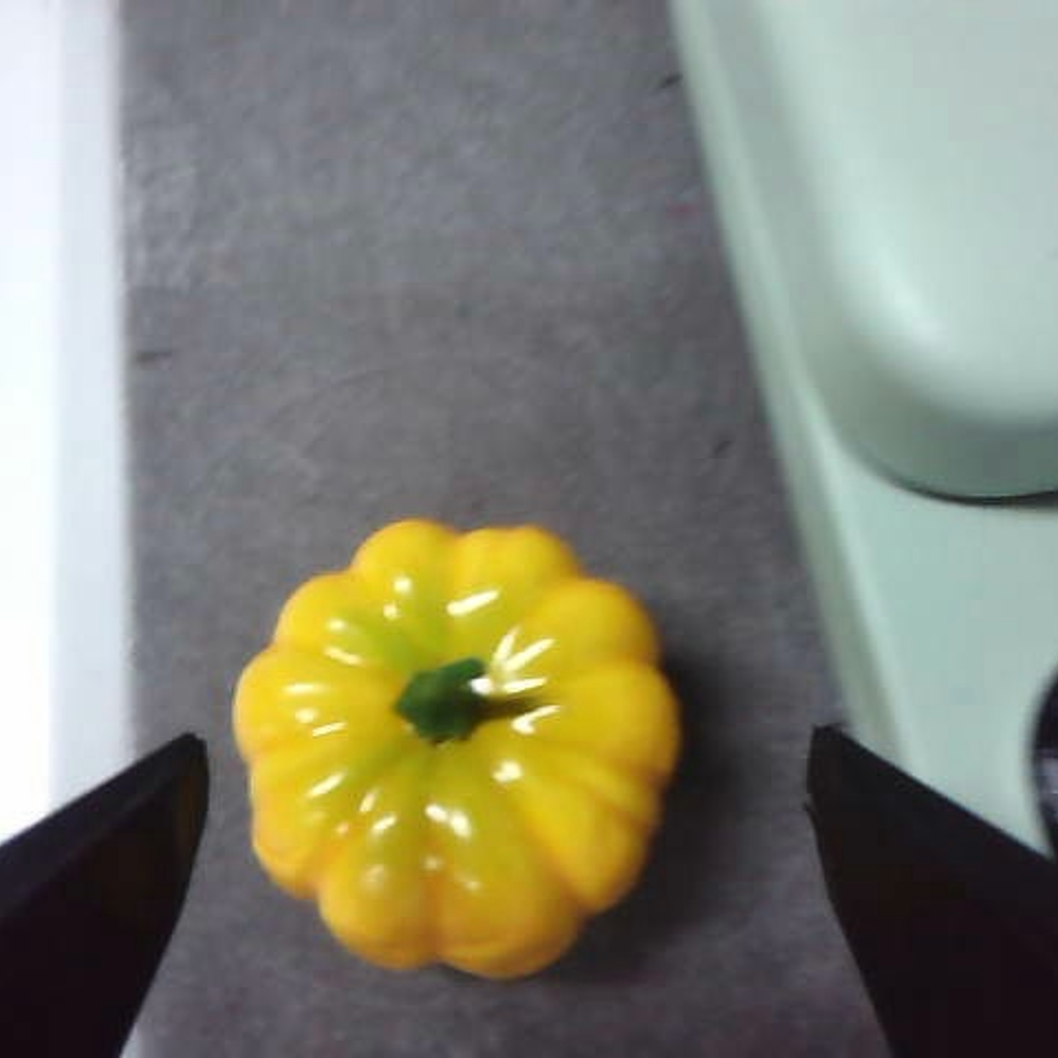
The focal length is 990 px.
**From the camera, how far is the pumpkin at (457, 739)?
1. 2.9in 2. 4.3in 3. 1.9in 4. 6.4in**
4

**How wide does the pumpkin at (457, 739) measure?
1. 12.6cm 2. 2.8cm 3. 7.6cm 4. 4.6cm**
3

